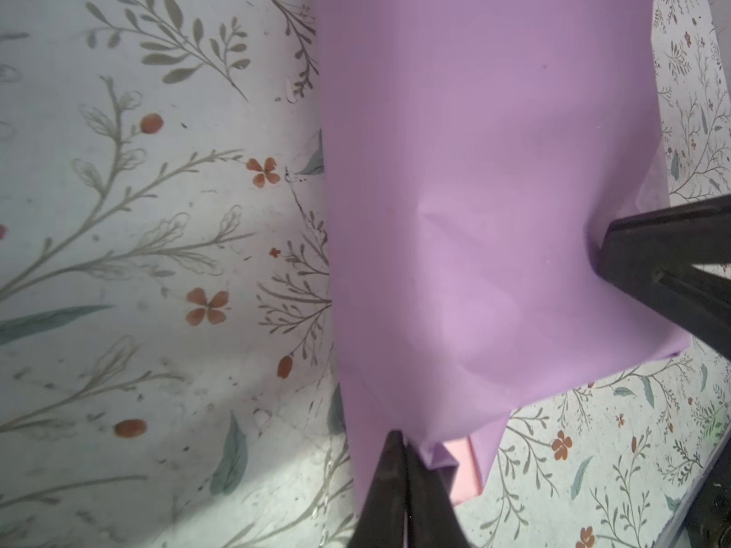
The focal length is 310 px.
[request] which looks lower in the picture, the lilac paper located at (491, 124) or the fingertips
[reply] the fingertips
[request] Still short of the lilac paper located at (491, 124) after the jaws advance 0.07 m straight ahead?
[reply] no
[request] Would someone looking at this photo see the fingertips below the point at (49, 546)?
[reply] no
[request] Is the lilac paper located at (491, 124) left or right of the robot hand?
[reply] right
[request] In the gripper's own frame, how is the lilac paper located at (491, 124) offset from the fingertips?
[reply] 0.023 m to the right, 0.084 m up, 0.030 m forward
